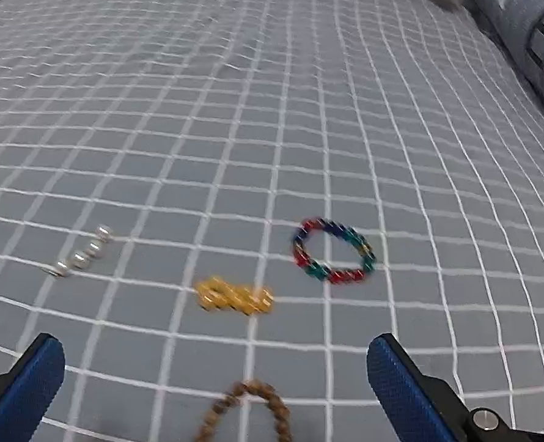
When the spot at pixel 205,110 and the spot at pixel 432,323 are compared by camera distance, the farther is the spot at pixel 205,110.
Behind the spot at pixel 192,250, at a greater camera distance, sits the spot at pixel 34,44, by 265 millimeters.
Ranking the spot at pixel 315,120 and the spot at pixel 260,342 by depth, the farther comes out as the spot at pixel 315,120.
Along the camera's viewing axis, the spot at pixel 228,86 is 471 millimeters out.
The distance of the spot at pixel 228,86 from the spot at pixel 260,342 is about 353 millimeters.
